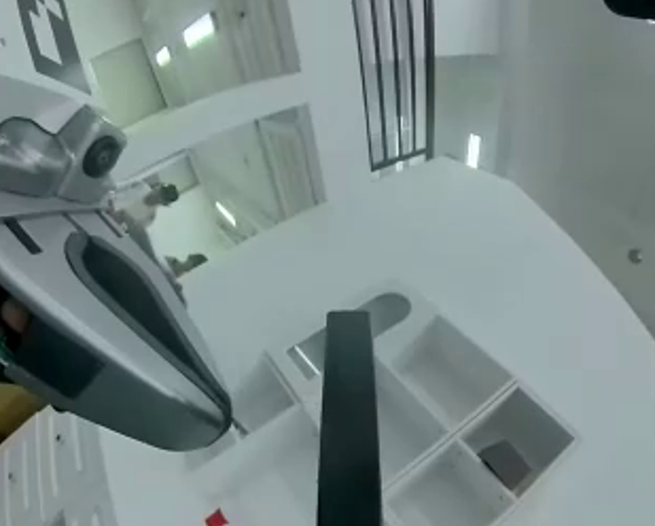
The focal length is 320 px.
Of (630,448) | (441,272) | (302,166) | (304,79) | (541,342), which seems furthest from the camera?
(302,166)

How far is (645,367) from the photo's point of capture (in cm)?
111.7

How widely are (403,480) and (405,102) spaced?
323.4 cm

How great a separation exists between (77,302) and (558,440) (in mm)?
1267

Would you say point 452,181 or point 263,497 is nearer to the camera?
point 263,497

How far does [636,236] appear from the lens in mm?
1983

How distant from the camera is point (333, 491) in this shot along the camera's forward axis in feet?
0.237

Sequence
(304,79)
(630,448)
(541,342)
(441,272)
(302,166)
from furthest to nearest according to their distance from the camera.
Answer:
(302,166) > (304,79) > (441,272) > (541,342) > (630,448)

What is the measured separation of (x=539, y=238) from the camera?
1.933 m

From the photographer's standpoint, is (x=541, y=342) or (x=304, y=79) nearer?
(x=541, y=342)

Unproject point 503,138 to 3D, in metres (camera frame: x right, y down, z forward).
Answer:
(1.584, -1.236, 2.831)

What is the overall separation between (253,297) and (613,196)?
2797mm

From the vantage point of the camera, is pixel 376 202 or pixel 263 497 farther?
pixel 376 202

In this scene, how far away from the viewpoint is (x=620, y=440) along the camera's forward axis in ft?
2.927

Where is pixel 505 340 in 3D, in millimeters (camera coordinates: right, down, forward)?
(853, 331, 1371)

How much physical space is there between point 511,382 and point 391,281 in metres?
0.697

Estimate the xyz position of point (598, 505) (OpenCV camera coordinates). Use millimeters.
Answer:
(1042, 831, 724)

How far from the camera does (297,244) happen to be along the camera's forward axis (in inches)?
90.45

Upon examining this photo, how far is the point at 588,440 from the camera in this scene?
93.0 centimetres

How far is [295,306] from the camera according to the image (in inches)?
70.60

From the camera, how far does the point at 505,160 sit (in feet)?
9.515

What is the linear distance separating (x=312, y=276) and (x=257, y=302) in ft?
1.196

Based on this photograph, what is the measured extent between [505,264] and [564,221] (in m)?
1.348
